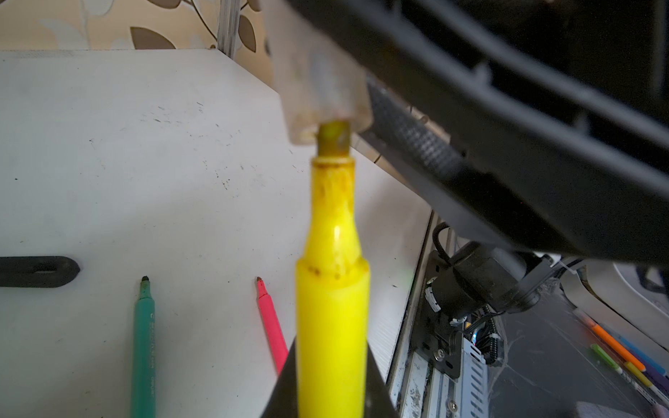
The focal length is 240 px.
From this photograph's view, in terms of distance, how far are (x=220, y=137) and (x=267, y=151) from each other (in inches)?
3.25

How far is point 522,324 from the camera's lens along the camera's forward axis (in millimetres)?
427

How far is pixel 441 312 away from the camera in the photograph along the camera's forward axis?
13.65 inches

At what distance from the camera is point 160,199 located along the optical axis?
30.4 centimetres

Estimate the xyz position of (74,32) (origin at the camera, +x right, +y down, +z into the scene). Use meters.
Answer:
(-0.474, -0.300, 0.433)

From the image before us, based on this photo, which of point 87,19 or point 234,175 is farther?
point 87,19

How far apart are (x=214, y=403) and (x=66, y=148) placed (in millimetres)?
338

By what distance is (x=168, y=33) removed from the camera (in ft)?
1.847

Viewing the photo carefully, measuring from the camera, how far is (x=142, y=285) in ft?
0.752

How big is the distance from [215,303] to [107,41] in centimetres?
57.0

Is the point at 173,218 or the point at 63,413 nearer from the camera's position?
the point at 63,413

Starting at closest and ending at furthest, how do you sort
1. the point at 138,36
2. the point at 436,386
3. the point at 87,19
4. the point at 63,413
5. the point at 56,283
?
the point at 63,413, the point at 56,283, the point at 436,386, the point at 87,19, the point at 138,36

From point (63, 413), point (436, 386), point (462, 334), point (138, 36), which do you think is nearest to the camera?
point (63, 413)

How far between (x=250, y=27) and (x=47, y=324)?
0.730 metres

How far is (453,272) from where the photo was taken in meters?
0.329

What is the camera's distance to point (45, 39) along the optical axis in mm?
407

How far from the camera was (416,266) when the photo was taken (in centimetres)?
42.2

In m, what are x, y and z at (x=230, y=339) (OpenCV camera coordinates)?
(-0.104, 0.122, 0.238)

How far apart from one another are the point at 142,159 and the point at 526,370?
2.061 ft

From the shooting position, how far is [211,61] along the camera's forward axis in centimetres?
60.1

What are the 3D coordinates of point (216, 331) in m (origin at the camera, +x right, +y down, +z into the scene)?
(-0.118, 0.114, 0.238)

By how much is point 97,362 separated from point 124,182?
19.7cm

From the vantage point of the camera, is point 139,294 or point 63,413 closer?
point 63,413
